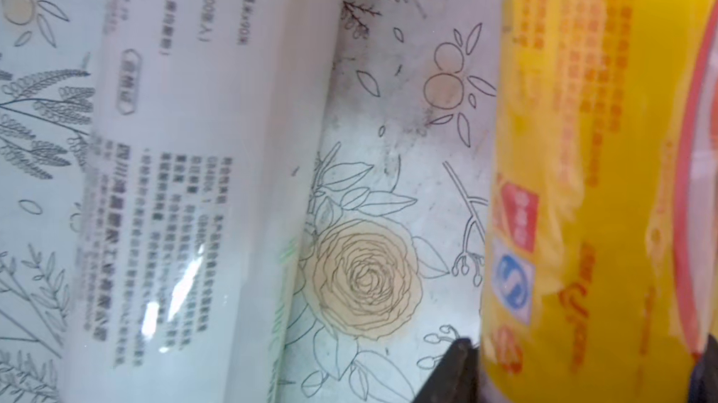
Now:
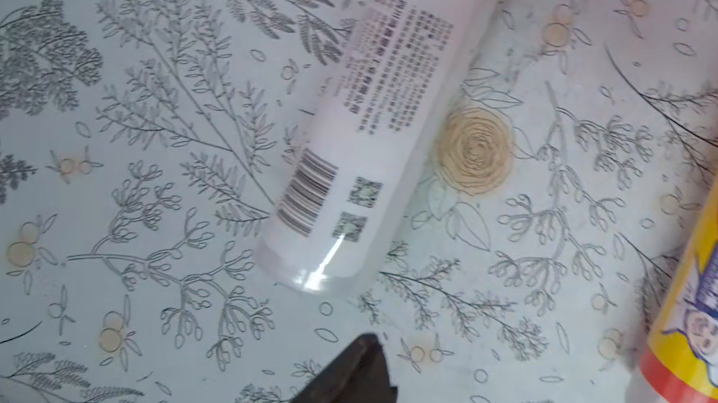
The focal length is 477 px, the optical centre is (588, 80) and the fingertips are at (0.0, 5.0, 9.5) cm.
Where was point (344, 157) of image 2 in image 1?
out of view
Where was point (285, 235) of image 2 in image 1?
out of view
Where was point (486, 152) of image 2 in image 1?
[381, 279]
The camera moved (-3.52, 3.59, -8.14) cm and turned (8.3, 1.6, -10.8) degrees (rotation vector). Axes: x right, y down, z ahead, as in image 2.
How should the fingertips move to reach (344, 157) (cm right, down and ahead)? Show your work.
Match in image 1: out of view, so can't triangulate
Estimated depth ~ 17.7 cm
Right of the camera ~ -9.1 cm
Down from the camera ~ 2.7 cm
From the fingertips = (right, down, depth) - fingertips = (-9.1, 2.7, 17.7) - (0.0, 5.0, 9.5) = (-9.1, -2.3, 8.2) cm
Between the fingers? no
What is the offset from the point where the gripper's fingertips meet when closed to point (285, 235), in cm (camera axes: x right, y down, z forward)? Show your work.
Match in image 1: out of view, so can't triangulate
Estimated depth ~ 17.7 cm
Right of the camera ~ -11.2 cm
Down from the camera ~ 5.4 cm
From the fingertips = (right, down, depth) - fingertips = (-11.2, 5.4, 17.7) - (0.0, 5.0, 9.5) = (-11.2, 0.4, 8.2) cm
Between the fingers? no
